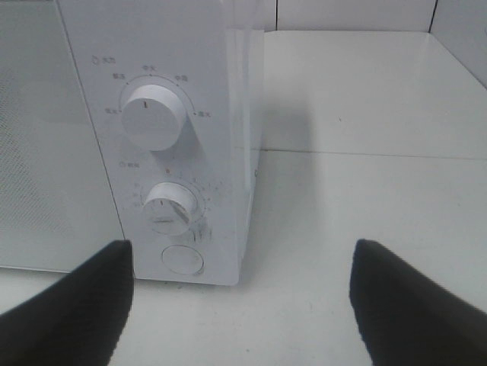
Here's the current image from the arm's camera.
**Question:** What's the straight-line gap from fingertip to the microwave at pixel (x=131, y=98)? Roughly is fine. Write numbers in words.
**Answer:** One hundred fifty millimetres

